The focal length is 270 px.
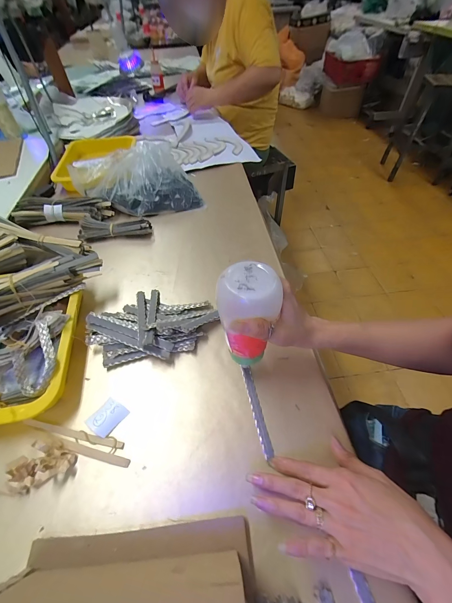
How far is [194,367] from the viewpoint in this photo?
1.253 ft

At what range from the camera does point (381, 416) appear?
14.77 inches

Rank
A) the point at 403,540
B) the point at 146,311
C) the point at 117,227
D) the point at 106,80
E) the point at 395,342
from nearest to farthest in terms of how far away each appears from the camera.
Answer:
1. the point at 403,540
2. the point at 395,342
3. the point at 146,311
4. the point at 117,227
5. the point at 106,80

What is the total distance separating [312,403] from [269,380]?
0.197 ft

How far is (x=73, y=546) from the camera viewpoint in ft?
0.844

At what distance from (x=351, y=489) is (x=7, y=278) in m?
0.511

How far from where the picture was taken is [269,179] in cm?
125.0

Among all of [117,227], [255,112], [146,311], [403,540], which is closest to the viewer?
[403,540]

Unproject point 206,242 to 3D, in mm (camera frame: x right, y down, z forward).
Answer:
(-39, -119, 543)

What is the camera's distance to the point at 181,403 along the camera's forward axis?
0.351 meters

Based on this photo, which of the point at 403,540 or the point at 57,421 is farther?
the point at 57,421

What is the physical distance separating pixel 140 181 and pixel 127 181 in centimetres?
2.8

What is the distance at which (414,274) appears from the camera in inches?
55.83

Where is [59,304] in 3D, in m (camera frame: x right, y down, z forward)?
(-0.258, 0.005, 0.418)

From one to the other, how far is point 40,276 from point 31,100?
648mm

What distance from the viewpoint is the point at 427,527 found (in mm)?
225

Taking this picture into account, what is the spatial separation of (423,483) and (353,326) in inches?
7.28

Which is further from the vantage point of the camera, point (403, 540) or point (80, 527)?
point (80, 527)

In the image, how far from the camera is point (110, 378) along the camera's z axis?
37.6 centimetres

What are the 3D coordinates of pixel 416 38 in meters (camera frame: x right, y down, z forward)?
(1.323, -1.820, 1.872)

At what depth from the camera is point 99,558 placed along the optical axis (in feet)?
0.819

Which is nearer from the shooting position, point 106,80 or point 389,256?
point 106,80

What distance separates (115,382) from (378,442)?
0.360 m
